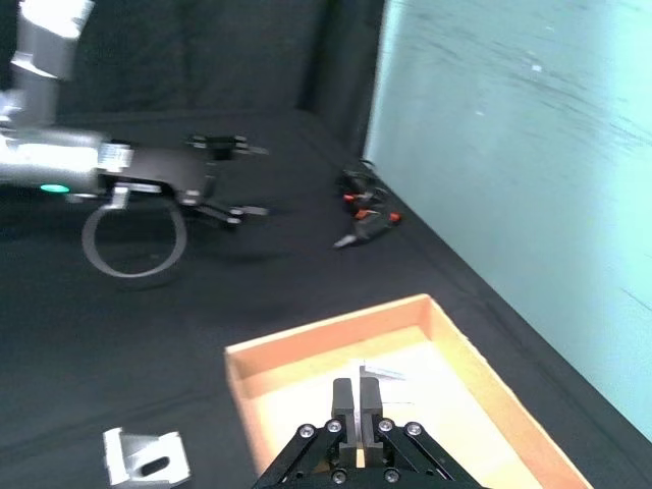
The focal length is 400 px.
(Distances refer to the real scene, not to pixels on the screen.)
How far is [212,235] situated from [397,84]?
752 millimetres

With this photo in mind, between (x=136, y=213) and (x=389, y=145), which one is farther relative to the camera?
(x=389, y=145)

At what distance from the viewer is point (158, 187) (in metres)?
0.363

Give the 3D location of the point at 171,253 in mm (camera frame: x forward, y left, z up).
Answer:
(444, 170, -9)

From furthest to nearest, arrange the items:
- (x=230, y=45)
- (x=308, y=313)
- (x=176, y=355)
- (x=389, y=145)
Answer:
(x=389, y=145)
(x=230, y=45)
(x=308, y=313)
(x=176, y=355)

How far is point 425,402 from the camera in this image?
1.135 feet

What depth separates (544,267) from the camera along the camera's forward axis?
0.722 m

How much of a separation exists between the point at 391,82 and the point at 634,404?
0.859m

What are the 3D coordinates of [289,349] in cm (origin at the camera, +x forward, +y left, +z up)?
(34.6, 3.0, -9.0)

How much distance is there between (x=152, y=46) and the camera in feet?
2.433

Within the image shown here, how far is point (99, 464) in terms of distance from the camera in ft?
0.901

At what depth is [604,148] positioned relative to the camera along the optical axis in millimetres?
596

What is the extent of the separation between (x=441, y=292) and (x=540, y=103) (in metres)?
0.435

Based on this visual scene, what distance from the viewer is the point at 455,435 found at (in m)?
0.327

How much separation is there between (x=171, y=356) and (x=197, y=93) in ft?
2.088

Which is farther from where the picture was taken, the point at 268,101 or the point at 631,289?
the point at 268,101

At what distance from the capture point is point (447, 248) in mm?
533

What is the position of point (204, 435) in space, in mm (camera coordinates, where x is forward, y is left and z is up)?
(300, 91, -143)

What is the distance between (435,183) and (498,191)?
19.0cm

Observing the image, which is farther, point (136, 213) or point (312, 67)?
point (312, 67)

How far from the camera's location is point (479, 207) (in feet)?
2.762

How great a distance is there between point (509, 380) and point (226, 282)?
0.297 m

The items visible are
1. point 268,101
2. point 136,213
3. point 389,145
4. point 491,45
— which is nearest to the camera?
point 136,213
